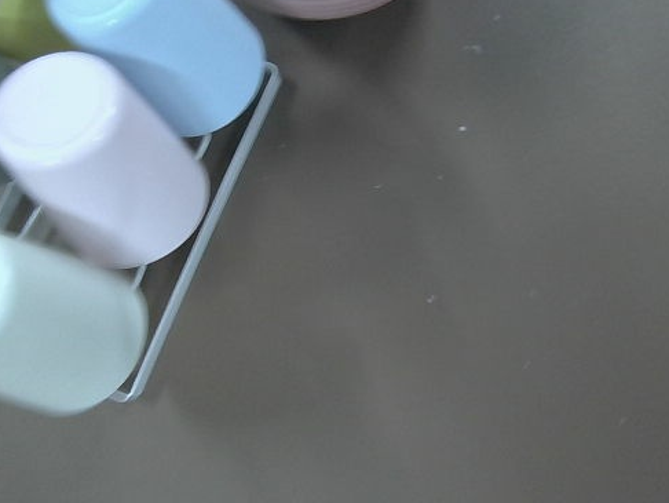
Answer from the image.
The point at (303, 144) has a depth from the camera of 16.1in.
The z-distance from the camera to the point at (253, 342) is 15.3in.
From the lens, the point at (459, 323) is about 14.9in away.
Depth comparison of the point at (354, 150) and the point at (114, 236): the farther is the point at (354, 150).
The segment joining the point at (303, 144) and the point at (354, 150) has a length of 1.3in.
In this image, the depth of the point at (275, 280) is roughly 15.5in.
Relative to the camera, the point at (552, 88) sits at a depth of 15.7in.
